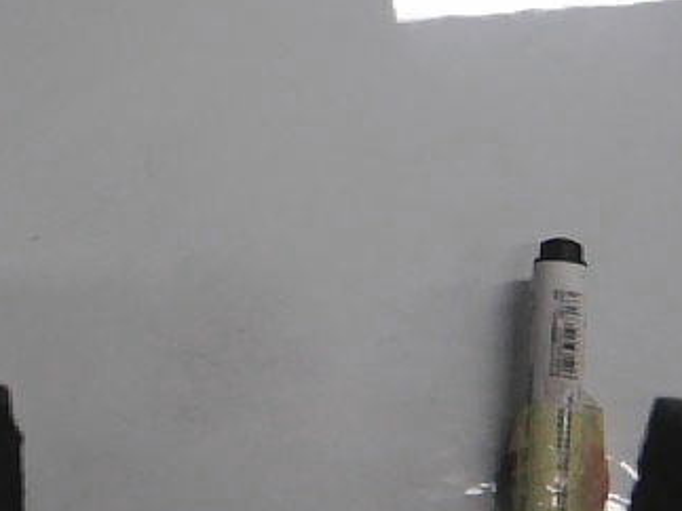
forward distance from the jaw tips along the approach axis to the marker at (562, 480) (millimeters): 144
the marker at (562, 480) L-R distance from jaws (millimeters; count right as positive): 67
